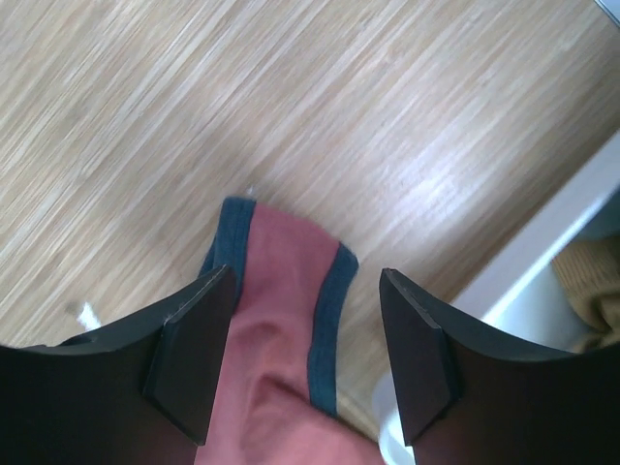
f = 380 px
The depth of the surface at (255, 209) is 7.6 inches.
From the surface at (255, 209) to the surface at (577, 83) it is 6.9 inches.
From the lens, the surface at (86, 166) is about 7.7 inches away.
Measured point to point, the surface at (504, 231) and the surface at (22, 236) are 10.0 inches apart.
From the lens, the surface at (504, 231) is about 7.8 inches away.
